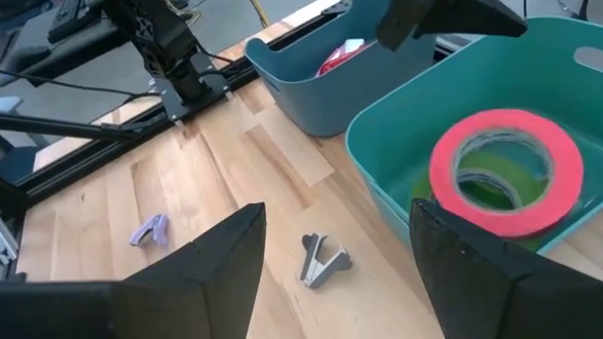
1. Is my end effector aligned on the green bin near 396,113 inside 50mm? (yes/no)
no
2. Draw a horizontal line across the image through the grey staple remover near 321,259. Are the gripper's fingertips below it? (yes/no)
no
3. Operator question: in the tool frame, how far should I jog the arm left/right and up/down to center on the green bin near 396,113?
right 81mm and down 26mm
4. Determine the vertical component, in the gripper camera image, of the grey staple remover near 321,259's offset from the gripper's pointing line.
down 181mm
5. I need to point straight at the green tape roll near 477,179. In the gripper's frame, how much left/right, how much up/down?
right 160mm and down 85mm
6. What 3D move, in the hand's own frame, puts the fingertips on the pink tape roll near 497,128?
right 170mm, down 32mm and forward 211mm
